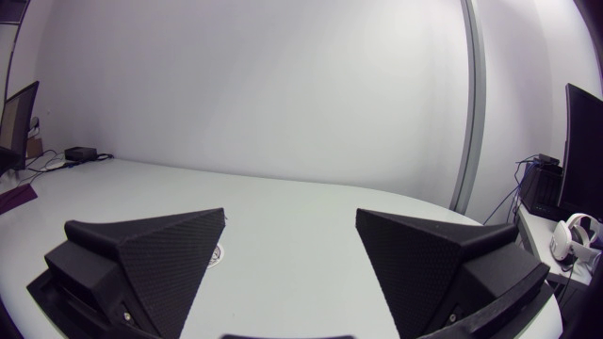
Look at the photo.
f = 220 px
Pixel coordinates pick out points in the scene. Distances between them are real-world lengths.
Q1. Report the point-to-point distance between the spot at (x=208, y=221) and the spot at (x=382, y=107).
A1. 76.6 centimetres.

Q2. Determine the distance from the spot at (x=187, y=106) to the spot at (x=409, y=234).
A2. 86.1 centimetres.

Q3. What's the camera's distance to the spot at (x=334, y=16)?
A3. 65.7 centimetres.

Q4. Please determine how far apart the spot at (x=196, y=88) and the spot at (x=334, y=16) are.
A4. 58.9 centimetres.

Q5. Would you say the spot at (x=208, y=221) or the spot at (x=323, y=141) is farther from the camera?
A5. The spot at (x=323, y=141).

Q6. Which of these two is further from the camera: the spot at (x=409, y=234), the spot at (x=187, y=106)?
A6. The spot at (x=187, y=106).

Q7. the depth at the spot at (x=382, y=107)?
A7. 72.6 centimetres.

